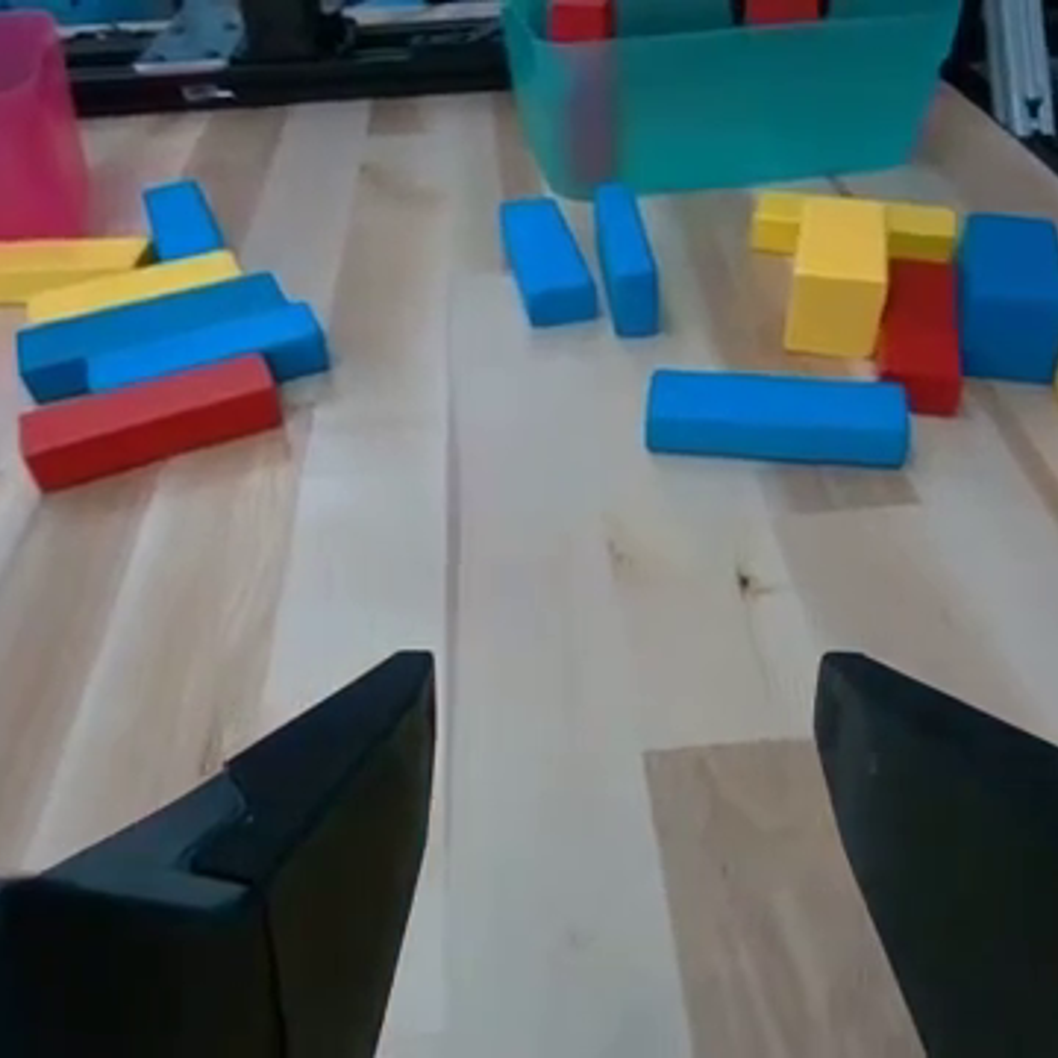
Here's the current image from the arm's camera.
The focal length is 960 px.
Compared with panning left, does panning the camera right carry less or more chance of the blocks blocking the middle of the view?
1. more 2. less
1. more
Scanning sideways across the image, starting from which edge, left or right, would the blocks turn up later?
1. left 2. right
1. left
